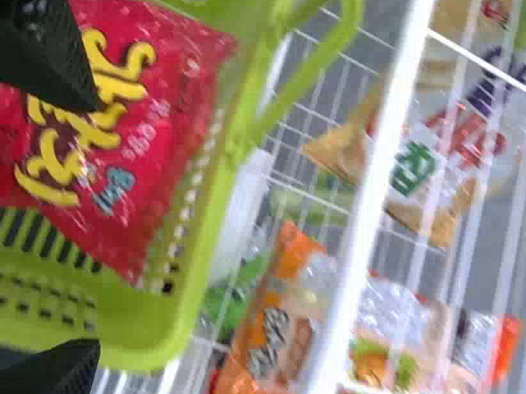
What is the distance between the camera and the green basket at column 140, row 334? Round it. 28 cm
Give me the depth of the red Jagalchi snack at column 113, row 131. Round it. 28 cm
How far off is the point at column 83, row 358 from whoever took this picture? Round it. 16 cm
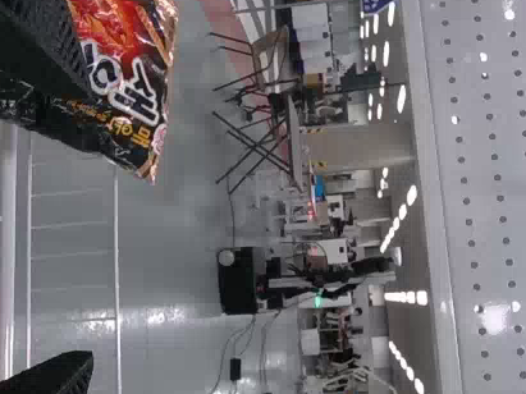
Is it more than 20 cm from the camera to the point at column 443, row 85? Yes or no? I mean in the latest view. yes
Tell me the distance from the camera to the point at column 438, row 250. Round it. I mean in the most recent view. 36 cm
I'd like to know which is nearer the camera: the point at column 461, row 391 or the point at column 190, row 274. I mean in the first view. the point at column 190, row 274
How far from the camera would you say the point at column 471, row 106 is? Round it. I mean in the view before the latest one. 44 cm
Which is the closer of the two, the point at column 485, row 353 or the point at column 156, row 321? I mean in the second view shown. the point at column 485, row 353
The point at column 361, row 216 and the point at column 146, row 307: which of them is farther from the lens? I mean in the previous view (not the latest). the point at column 146, row 307
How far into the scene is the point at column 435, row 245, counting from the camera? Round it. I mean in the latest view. 36 cm
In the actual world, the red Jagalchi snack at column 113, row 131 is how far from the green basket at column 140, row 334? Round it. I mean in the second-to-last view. 11 cm
